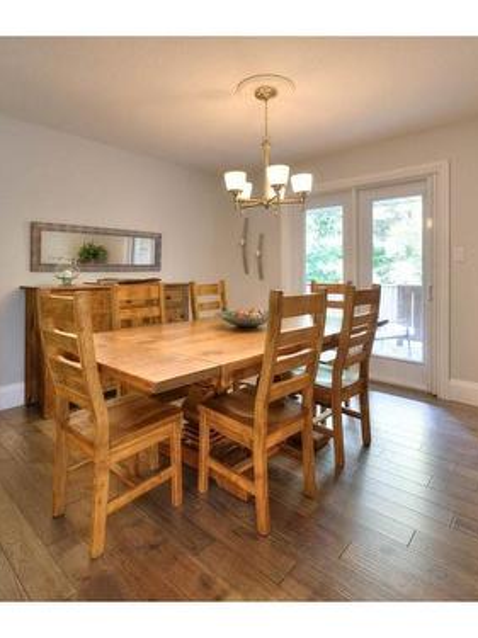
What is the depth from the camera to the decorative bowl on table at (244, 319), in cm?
228.9
